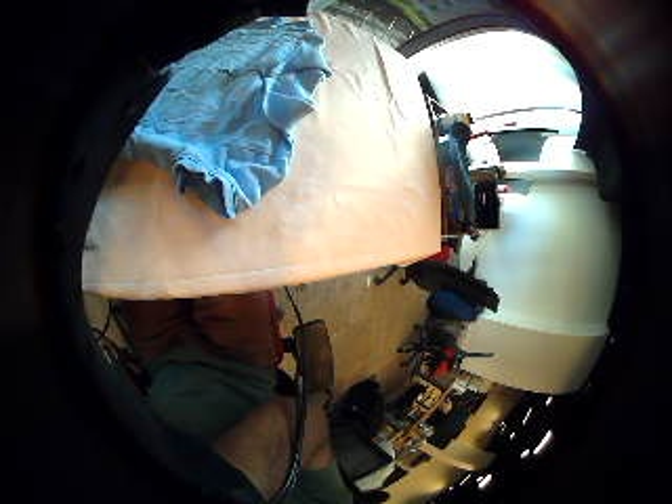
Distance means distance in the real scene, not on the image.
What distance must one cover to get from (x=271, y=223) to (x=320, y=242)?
0.235 ft

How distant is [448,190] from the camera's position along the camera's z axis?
1.475ft

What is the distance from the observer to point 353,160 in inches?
10.27

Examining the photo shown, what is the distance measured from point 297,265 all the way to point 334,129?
22.4cm

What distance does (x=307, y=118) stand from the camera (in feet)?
0.72

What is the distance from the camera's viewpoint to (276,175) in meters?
0.18

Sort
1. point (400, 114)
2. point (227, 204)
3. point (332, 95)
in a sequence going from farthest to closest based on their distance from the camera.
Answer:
1. point (400, 114)
2. point (332, 95)
3. point (227, 204)

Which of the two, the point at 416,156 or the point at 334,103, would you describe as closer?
the point at 334,103

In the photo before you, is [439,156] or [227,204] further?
[439,156]

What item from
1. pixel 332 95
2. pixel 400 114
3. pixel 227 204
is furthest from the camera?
pixel 400 114

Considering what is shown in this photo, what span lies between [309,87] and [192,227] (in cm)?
26.4

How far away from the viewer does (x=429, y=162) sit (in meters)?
0.39

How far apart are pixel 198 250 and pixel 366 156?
0.953 feet

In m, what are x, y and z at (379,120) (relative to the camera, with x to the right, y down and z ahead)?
(0.084, -0.230, 0.296)

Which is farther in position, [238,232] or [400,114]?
[400,114]

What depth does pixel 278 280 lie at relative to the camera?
7.72 inches

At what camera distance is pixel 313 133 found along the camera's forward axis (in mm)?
224

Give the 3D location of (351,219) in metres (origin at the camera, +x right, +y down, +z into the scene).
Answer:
(0.020, -0.016, 0.256)

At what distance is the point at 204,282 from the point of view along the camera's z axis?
0.482ft

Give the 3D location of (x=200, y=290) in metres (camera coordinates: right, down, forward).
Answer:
(-0.156, 0.069, 0.139)

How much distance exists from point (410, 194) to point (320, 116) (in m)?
0.24

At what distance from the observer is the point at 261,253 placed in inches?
7.35

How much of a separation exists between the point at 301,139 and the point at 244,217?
136mm
